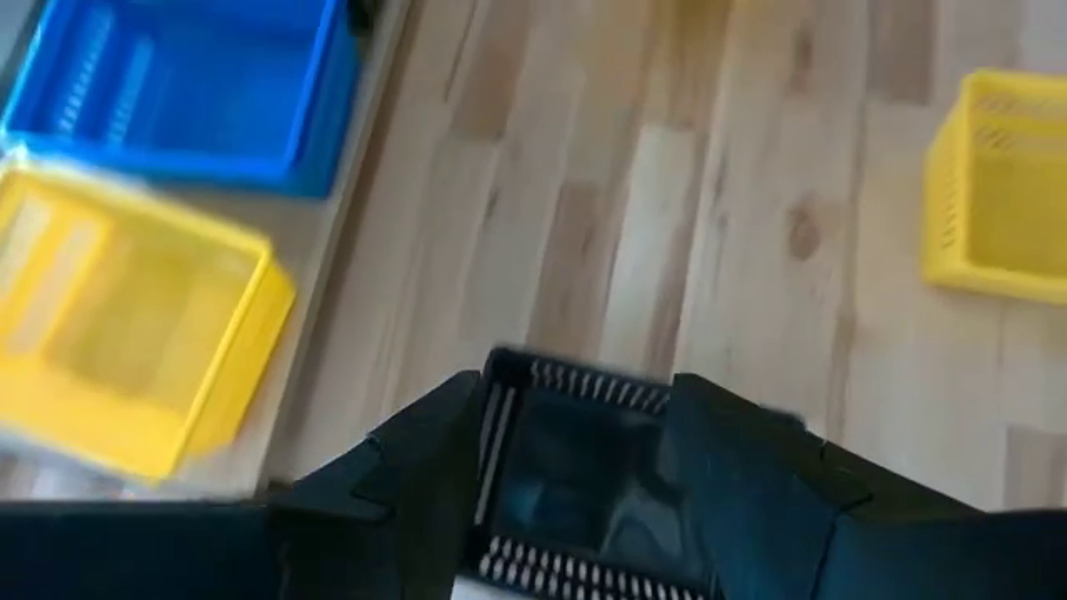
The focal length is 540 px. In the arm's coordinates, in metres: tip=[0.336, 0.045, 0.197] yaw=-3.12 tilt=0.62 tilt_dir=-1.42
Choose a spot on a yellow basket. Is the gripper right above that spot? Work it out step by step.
Yellow basket: pixel (145, 290)
Where the gripper would land: (591, 432)
Offset right in the image ≈ -0.251 m
Offset up in the image ≈ 0.077 m
Image right, in the arm's axes = (cos(yaw), sin(yaw)) = (cos(-3.12), sin(-3.12)) = (-1.000, -0.022)
Image up, in the arm's axes = (-sin(yaw), cos(yaw)) = (0.022, -1.000)
Move = offset right × image right + offset up × image up = -0.251 × (-1.000, -0.022) + 0.077 × (0.022, -1.000) = (0.253, -0.071) m
Goal = tip + move = (0.336, 0.045) + (0.253, -0.071) = (0.589, -0.026) m
Length of the move = √(0.253² + (-0.071)²) = 0.263 m
Lined up (within 0.02 m)? 0.263 ≥ 0.02, so no
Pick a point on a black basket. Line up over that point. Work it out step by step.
Black basket: pixel (584, 535)
Where the gripper would land: (591, 432)
Offset right in the image ≈ -0.005 m
Offset up in the image ≈ -0.057 m
Image right, in the arm's axes = (cos(yaw), sin(yaw)) = (cos(-3.12), sin(-3.12)) = (-1.000, -0.022)
Image up, in the arm's axes = (-sin(yaw), cos(yaw)) = (0.022, -1.000)
Move = offset right × image right + offset up × image up = -0.005 × (-1.000, -0.022) + (-0.057) × (0.022, -1.000) = (0.004, 0.057) m
Goal = tip + move = (0.336, 0.045) + (0.004, 0.057) = (0.340, 0.102) m
Length of the move = √(0.004² + 0.057²) = 0.057 m
Lined up to begin with (within 0.02 m)? 0.057 ≥ 0.02, so no
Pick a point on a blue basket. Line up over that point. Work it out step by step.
Blue basket: pixel (187, 90)
Where the gripper would land: (591, 432)
Offset right in the image ≈ -0.247 m
Offset up in the image ≈ 0.207 m
Image right, in the arm's axes = (cos(yaw), sin(yaw)) = (cos(-3.12), sin(-3.12)) = (-1.000, -0.022)
Image up, in the arm's axes = (-sin(yaw), cos(yaw)) = (0.022, -1.000)
Move = offset right × image right + offset up × image up = -0.247 × (-1.000, -0.022) + 0.207 × (0.022, -1.000) = (0.252, -0.202) m
Goal = tip + move = (0.336, 0.045) + (0.252, -0.202) = (0.588, -0.157) m
Length of the move = √(0.252² + (-0.202)²) = 0.323 m
Lined up to begin with (within 0.02 m)? 0.323 ≥ 0.02, so no
